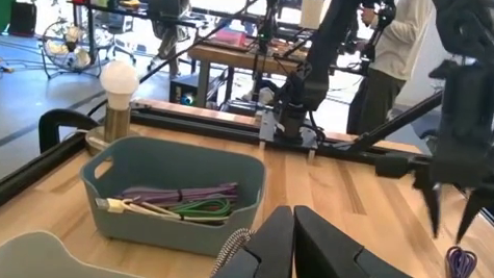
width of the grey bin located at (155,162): 19.9 centimetres
